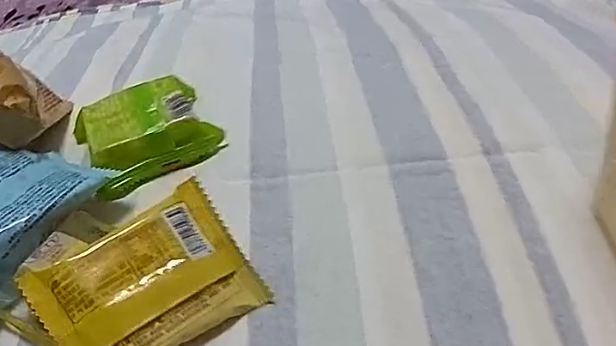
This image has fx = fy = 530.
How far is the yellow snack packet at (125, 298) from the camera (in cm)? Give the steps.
Physical span ≈ 7.5 cm
Endpoints: (56, 344), (228, 231)
Apparent span = √((228 − 56)² + (344 − 231)²) = 206 px
Distance = focal length × physical span / apparent span = 530 × 7.5 / 206 = 19.3 cm
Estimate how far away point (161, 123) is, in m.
0.26
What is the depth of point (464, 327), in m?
0.17
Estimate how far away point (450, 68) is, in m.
0.29
